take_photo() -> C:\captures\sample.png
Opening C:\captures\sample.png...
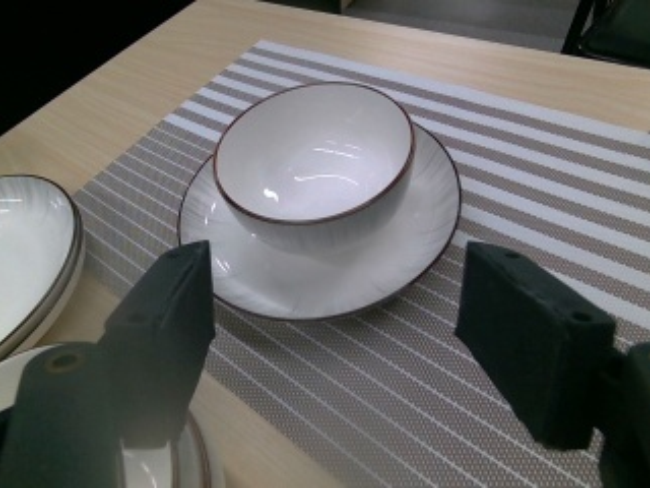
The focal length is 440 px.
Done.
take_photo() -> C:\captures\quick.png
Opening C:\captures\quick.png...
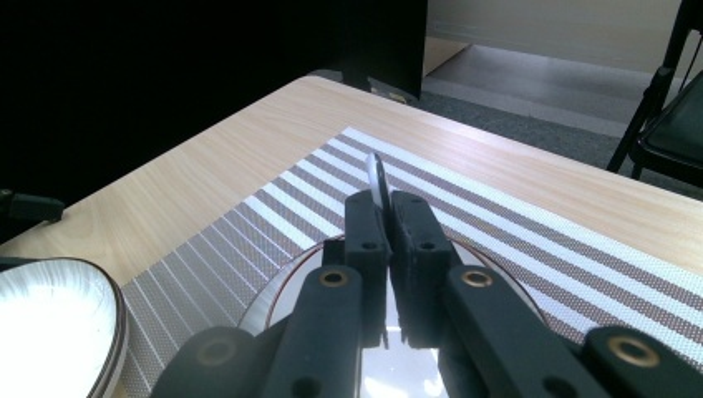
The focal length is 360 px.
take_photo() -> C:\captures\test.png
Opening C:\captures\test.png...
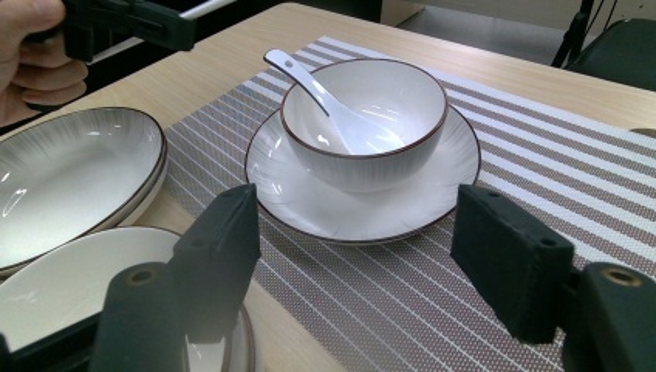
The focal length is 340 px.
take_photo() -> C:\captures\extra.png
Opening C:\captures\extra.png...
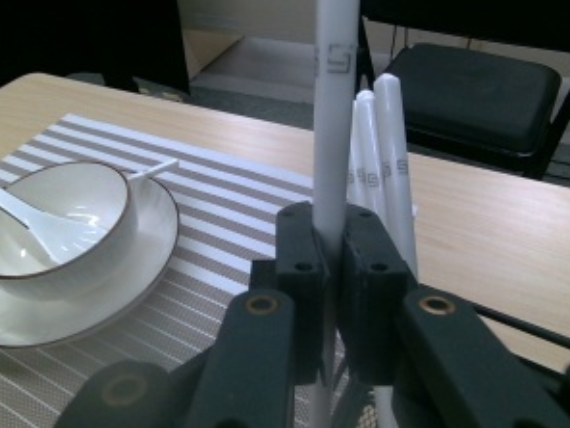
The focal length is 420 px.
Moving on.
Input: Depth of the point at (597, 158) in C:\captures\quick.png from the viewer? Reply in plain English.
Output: The picture puts the point at (597, 158) in C:\captures\quick.png at a depth of 1234 mm.
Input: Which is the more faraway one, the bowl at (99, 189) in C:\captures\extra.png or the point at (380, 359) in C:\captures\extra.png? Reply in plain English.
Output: Of the bowl at (99, 189) in C:\captures\extra.png and the point at (380, 359) in C:\captures\extra.png, the camera is farther from the bowl at (99, 189) in C:\captures\extra.png.
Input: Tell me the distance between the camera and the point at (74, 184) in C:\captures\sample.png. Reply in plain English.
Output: The camera is separated from the point at (74, 184) in C:\captures\sample.png by 377 mm.
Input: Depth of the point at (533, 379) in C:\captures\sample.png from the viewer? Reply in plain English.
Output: From the lens, the point at (533, 379) in C:\captures\sample.png is about 79 mm away.
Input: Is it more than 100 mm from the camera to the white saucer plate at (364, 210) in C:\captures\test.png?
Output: Yes
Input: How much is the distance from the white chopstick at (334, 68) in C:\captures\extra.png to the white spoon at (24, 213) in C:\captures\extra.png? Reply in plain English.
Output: The distance of the white chopstick at (334, 68) in C:\captures\extra.png from the white spoon at (24, 213) in C:\captures\extra.png is about 318 mm.
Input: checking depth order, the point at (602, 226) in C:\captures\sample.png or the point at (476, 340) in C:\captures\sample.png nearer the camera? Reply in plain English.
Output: Looking at the point at (602, 226) in C:\captures\sample.png and the point at (476, 340) in C:\captures\sample.png, what sits nearer the lens is the point at (476, 340) in C:\captures\sample.png.
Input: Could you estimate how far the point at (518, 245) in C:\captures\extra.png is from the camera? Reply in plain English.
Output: The picture puts the point at (518, 245) in C:\captures\extra.png at a depth of 342 mm.
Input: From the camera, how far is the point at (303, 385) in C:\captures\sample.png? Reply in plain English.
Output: The camera depth at the point at (303, 385) in C:\captures\sample.png is 242 mm.
